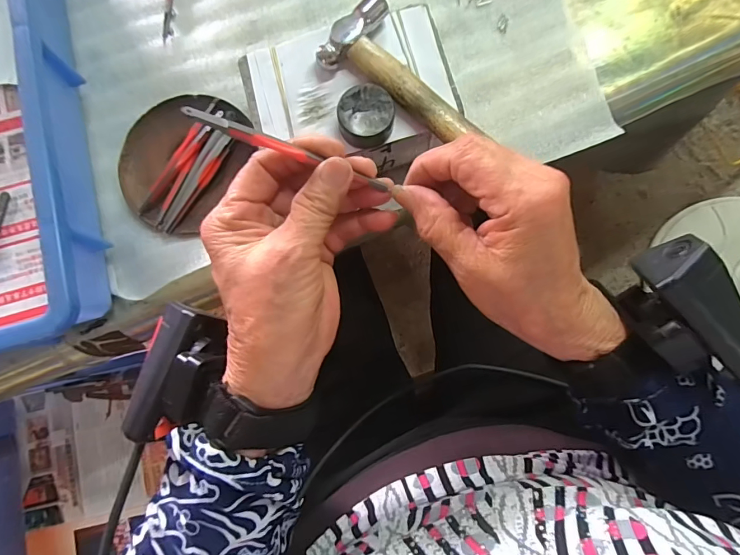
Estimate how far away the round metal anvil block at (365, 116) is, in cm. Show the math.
Edges: (365, 83), (365, 149)
Real size ~ 4.5 cm
Size in the image = 149 - 83 = 66 px
Focal length ~ 420 px
Distance from the camera = focal length * real size / size in the image = 420 * 4.5 / 66 = 28.6 cm
